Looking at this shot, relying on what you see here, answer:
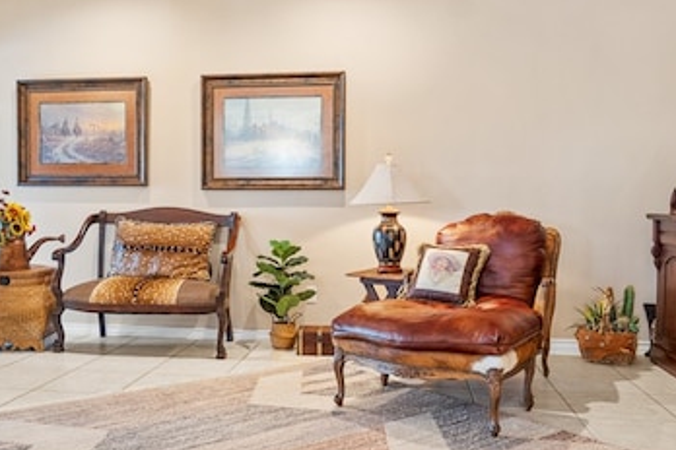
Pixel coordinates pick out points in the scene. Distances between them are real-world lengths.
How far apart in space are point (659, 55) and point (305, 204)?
98.7 inches

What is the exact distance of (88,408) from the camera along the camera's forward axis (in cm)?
314

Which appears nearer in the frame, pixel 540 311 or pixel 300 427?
pixel 300 427

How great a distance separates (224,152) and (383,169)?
1190mm

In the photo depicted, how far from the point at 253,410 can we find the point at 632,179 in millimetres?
2894

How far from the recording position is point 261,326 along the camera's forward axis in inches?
186

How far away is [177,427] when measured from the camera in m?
2.90

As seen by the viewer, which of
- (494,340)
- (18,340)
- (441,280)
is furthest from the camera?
(18,340)

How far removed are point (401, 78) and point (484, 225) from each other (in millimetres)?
1327

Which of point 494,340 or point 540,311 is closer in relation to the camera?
point 494,340

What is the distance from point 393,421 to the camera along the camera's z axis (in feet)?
10.00

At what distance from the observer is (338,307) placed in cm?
468

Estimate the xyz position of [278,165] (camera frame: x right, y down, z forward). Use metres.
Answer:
(-0.42, -0.42, 4.63)

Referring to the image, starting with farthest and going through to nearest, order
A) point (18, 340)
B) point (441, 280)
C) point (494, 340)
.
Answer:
point (18, 340), point (441, 280), point (494, 340)

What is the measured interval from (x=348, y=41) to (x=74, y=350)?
2.78m

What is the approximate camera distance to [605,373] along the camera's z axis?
13.1ft

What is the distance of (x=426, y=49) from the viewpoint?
4548mm

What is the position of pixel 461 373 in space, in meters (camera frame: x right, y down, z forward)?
(0.52, 0.63, 2.96)

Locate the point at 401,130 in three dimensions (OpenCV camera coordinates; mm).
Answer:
(425, -650, 4584)

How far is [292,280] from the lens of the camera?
14.8 feet

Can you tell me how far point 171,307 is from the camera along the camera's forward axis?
402cm

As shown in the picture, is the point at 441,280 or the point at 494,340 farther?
the point at 441,280

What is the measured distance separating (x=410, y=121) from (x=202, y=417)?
2.47 metres
